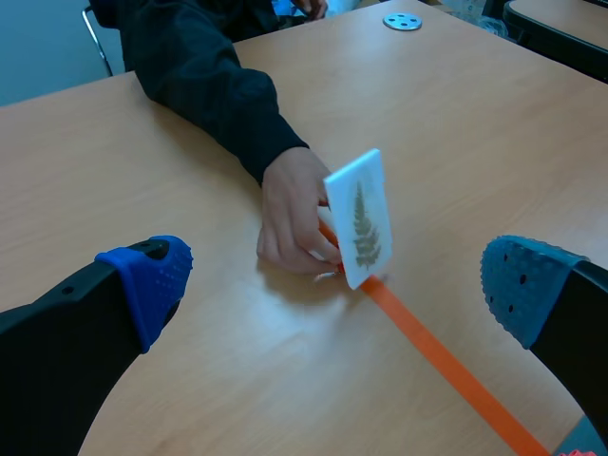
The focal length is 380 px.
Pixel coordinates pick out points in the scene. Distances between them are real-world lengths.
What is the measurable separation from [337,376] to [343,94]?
411mm

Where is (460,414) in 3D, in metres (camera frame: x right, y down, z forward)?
(0.118, 0.138, 0.285)

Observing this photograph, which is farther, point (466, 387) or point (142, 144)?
point (142, 144)

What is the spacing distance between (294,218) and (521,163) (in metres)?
0.329

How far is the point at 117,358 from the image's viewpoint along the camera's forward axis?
3.28 inches

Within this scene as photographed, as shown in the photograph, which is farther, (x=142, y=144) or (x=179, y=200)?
(x=142, y=144)

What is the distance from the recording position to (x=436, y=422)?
0.925 feet

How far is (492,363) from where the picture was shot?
31.2 centimetres

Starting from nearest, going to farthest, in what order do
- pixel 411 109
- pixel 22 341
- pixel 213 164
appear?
pixel 22 341 → pixel 213 164 → pixel 411 109

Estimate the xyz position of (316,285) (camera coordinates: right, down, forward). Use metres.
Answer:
(0.009, 0.047, 0.352)

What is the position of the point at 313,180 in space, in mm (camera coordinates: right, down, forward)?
(6, -50, 343)

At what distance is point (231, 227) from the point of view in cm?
39.0

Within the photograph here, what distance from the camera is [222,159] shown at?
1.491 ft

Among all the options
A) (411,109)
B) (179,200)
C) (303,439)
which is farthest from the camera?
(411,109)

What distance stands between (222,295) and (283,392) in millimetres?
103

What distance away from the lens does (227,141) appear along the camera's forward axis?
1.366ft

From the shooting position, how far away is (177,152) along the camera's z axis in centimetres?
45.9

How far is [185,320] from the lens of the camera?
32.5 centimetres

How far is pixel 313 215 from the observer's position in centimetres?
32.8

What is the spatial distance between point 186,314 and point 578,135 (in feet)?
1.845

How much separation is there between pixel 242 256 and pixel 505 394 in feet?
0.842

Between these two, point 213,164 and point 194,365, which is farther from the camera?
point 213,164

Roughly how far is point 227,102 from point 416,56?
39.4 centimetres
